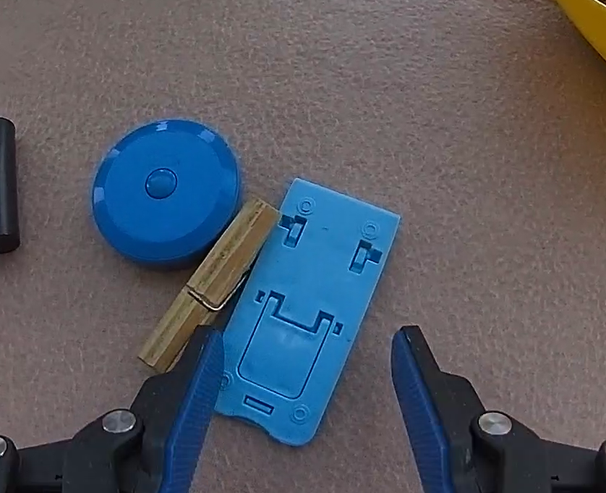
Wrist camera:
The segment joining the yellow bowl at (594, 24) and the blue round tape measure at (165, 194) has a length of 17.3 cm.
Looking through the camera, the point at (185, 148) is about 13.8 cm away.
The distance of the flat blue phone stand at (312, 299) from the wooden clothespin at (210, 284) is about 3.0 cm.
